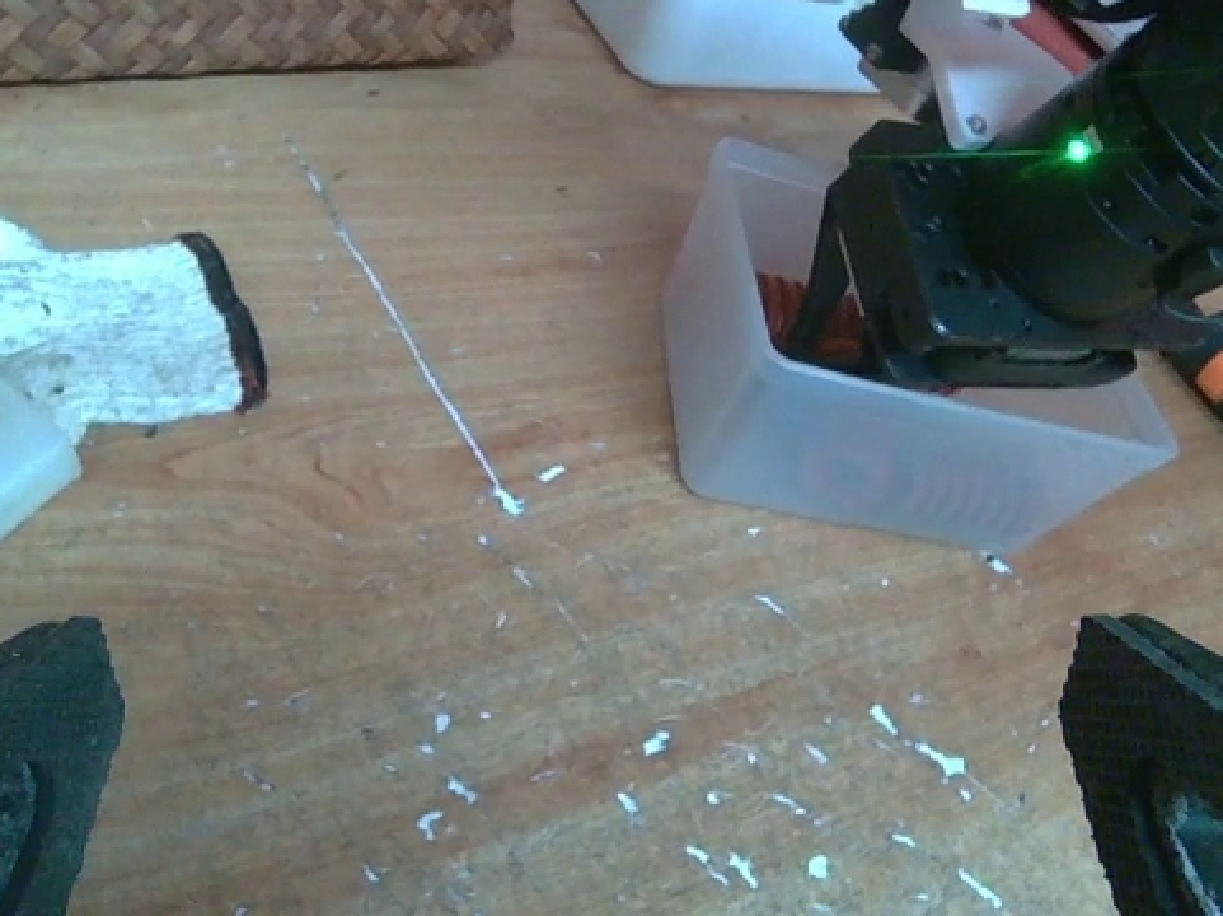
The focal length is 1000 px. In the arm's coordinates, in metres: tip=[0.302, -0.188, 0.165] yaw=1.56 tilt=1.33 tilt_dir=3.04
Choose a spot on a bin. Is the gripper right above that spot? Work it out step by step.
Bin: pixel (896, 446)
Where the gripper would land: below the picture
Offset right in the picture ≈ 0.130 m
Offset up in the picture ≈ 0.147 m
Picture right, in the arm's axes = (cos(yaw), sin(yaw)) = (cos(1.56), sin(1.56)) = (0.011, 1.000)
Picture up, in the arm's axes = (-sin(yaw), cos(yaw)) = (-1.000, 0.011)
Move = offset right × picture right + offset up × picture up = 0.130 × (0.011, 1.000) + 0.147 × (-1.000, 0.011) = (-0.146, 0.132) m
Goal = tip + move = (0.302, -0.188) + (-0.146, 0.132) = (0.156, -0.056) m
Length of the move = √((-0.146)² + 0.132²) = 0.197 m
Lined up (within 0.02 m)? 0.197 ≥ 0.02, so no
